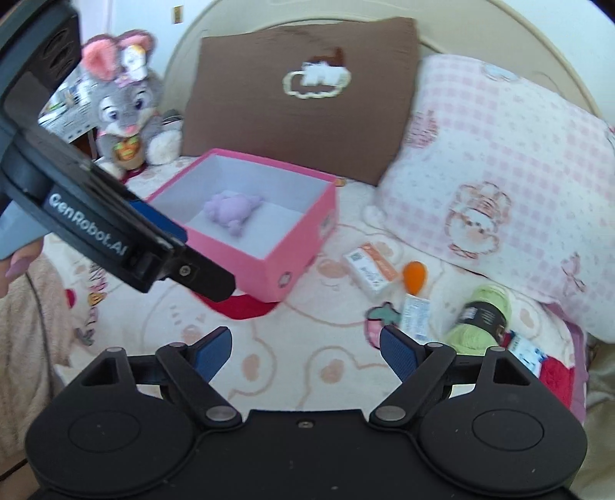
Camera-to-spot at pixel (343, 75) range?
About 17.9 inches
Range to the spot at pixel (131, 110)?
About 20.8 inches
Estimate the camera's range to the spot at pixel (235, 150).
About 26.0 inches
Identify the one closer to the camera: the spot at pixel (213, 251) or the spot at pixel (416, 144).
The spot at pixel (213, 251)
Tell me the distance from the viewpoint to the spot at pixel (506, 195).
About 14.7 inches
